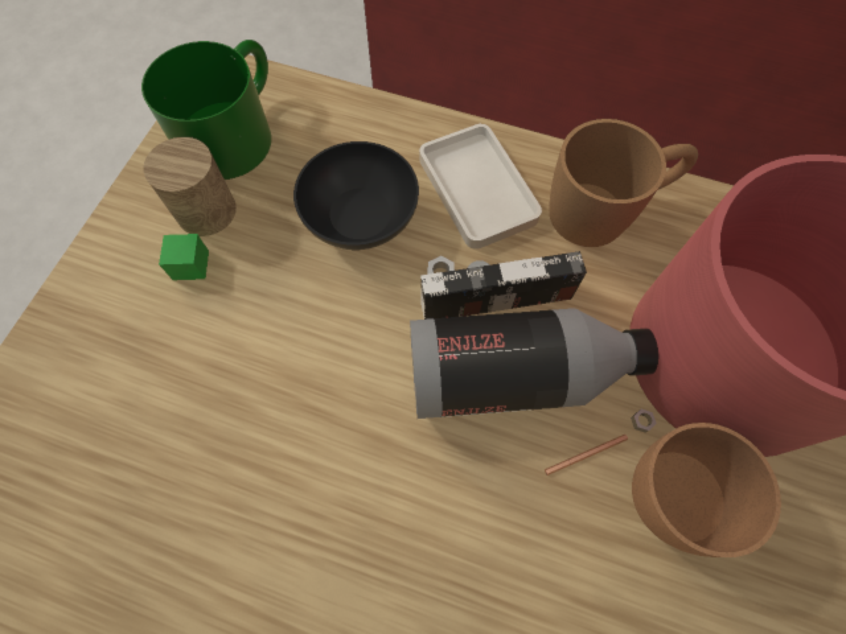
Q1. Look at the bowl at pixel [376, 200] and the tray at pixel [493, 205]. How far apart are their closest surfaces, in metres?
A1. 0.023 metres

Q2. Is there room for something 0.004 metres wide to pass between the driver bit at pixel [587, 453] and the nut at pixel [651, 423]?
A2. yes

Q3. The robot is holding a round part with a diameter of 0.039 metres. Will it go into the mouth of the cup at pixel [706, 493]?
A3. yes

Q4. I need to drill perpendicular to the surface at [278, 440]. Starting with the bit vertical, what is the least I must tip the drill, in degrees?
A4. 0 degrees

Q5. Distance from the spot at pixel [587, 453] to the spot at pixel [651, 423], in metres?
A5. 0.048 metres

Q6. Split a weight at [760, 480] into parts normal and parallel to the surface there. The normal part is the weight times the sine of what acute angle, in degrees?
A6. 2 degrees

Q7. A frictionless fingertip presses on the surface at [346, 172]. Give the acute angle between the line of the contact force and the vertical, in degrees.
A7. 45 degrees

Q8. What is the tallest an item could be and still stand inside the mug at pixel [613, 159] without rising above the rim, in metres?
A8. 0.063 metres

